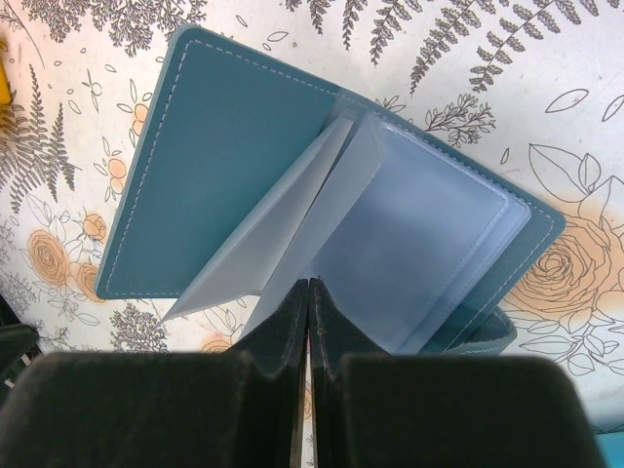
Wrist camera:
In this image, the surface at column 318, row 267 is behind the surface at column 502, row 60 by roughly 28 millimetres.
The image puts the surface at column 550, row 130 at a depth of 129 millimetres.
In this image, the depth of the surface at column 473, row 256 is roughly 141 millimetres.
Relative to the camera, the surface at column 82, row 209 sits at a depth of 228 millimetres.
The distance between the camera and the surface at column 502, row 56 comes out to 128 millimetres.
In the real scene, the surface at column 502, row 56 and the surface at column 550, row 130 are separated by 30 millimetres, point to point.
